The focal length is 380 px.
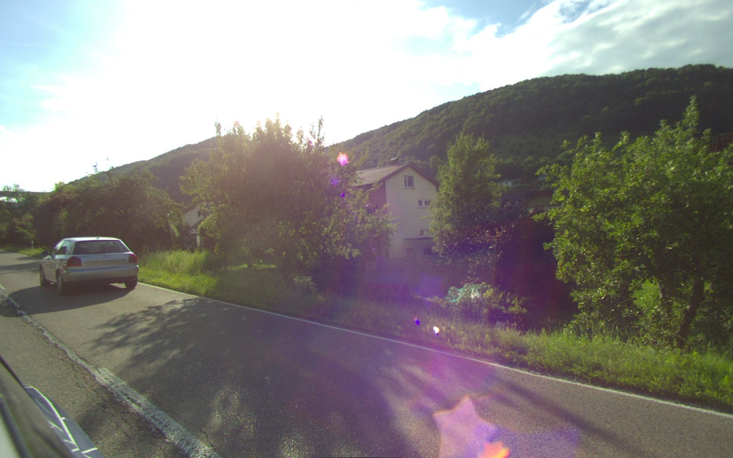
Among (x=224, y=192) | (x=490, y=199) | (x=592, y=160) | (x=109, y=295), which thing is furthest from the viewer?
(x=490, y=199)

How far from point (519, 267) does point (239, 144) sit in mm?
10707

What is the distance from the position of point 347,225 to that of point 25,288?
386 inches

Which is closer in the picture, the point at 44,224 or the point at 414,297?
the point at 414,297

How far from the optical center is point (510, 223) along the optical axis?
613 inches

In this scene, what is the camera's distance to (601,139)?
7485 millimetres

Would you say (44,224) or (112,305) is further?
(44,224)

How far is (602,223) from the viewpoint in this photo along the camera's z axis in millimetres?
7054

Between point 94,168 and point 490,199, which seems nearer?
point 490,199

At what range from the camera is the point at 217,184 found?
36.9 feet

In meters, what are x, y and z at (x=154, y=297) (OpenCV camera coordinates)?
(-4.83, 1.58, 8.93)

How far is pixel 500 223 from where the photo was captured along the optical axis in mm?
15885

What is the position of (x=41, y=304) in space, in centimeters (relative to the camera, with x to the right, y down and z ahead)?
(-692, 163, 826)

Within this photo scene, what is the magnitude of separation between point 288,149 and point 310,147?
84cm

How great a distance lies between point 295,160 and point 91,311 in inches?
257

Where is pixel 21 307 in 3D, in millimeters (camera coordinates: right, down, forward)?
(-7084, 1620, 7941)

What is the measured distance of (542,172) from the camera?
7543mm

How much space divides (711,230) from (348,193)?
9.70 metres

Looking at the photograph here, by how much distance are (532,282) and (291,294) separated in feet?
30.9

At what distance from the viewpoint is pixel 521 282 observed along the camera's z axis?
15002 millimetres

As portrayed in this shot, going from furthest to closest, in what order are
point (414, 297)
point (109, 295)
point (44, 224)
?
1. point (44, 224)
2. point (414, 297)
3. point (109, 295)

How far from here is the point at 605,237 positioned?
22.8 ft

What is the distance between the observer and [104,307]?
773cm
